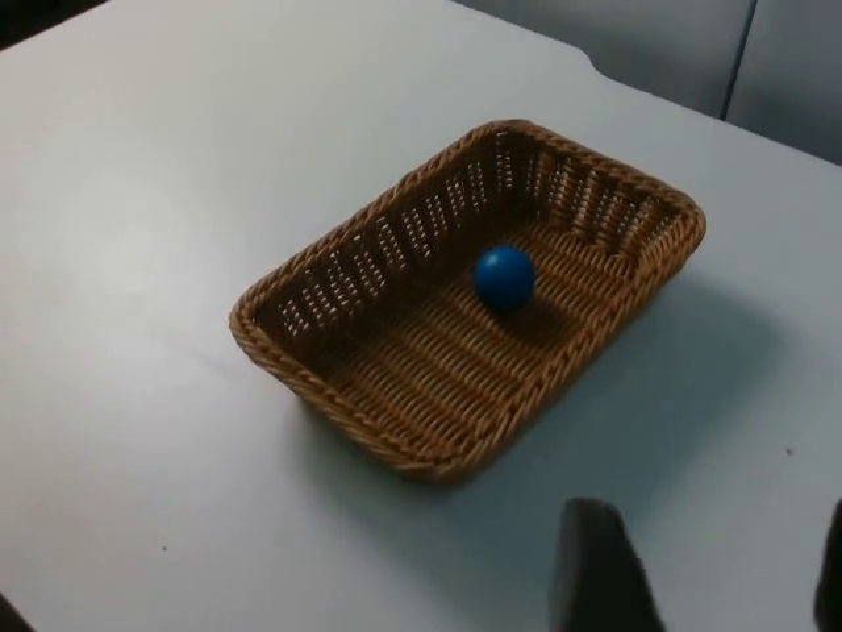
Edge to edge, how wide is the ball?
Probably around 4.1 cm.
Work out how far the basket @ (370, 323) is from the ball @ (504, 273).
Somewhere around 10.2 cm.
